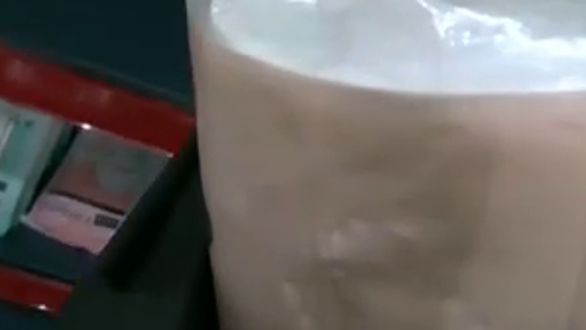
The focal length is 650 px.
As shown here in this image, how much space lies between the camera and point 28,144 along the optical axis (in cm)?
81.7

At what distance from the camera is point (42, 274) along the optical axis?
2.686 feet

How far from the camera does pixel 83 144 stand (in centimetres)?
86.7

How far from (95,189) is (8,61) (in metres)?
0.385

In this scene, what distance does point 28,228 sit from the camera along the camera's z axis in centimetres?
83.3

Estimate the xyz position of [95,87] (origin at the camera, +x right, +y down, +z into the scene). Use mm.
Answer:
(-138, -55, 476)

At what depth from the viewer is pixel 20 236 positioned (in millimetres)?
828

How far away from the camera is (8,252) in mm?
820

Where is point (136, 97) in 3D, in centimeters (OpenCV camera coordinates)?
(-11.0, -4.8, 47.6)

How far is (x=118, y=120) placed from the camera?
48.5cm

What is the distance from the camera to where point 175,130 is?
48.1cm

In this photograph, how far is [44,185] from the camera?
84.4cm

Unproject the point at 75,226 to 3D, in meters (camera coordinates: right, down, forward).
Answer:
(-0.257, 0.073, 0.824)
